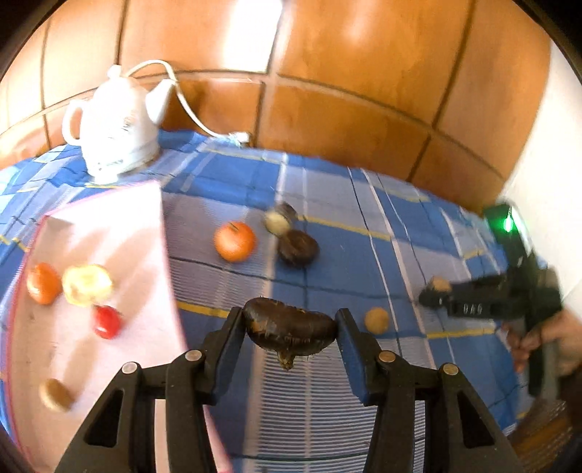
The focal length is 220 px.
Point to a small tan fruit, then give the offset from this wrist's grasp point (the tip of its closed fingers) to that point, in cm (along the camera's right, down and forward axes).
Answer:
[377, 319], offset (8.0, 2.5, 5.7)

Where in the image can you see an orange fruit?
[43,283]

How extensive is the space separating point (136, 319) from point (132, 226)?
122 millimetres

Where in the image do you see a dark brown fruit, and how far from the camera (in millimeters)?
(289,329), 91 millimeters

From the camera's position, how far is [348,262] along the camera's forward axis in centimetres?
25.6

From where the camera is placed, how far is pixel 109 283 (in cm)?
14.2

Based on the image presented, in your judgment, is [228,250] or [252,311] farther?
[228,250]

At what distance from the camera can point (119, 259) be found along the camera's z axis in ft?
0.591

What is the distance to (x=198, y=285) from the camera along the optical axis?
19.0cm

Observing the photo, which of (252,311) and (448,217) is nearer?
(252,311)

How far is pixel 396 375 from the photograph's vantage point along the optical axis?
0.061m

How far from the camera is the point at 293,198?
32.3 cm

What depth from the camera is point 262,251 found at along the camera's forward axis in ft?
0.780

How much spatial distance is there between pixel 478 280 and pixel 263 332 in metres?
0.277

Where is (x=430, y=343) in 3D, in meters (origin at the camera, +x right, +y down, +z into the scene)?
(0.155, 0.098, 0.196)

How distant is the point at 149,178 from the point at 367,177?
415 millimetres

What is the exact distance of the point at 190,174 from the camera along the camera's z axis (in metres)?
0.309

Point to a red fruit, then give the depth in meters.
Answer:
[106, 321], 0.119 meters

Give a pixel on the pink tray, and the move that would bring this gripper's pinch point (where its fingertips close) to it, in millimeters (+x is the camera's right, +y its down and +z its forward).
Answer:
(120, 233), offset (-194, -59, 72)

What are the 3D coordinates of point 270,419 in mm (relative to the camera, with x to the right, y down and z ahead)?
(-14, 115, 125)

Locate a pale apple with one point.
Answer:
(87, 285)

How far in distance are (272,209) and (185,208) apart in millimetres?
112

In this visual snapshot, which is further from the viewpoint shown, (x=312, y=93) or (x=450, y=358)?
(x=312, y=93)
